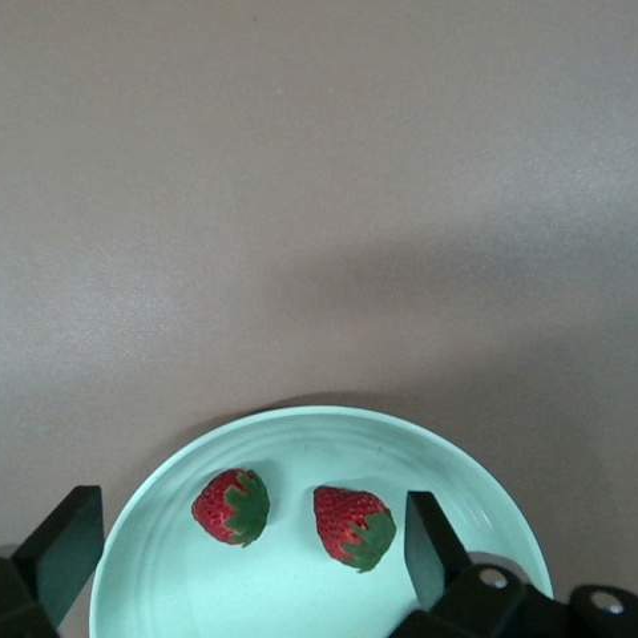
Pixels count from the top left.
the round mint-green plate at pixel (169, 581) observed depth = 23.8 cm
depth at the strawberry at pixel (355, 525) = 21.2 cm
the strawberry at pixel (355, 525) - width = 3.5 cm
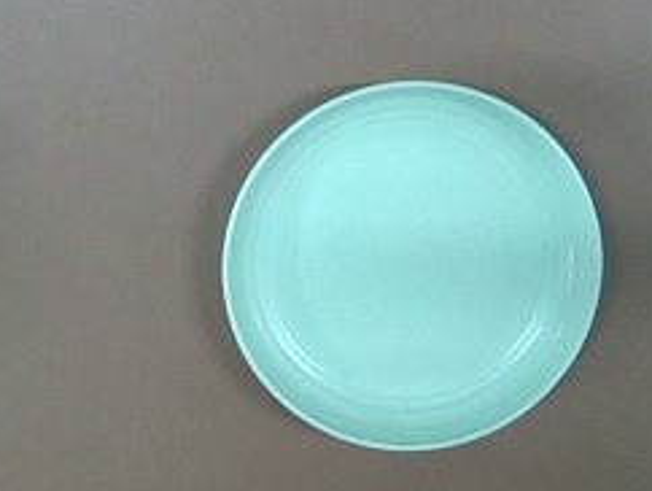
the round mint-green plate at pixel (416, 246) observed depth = 56.3 cm
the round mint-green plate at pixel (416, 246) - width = 20.0 cm
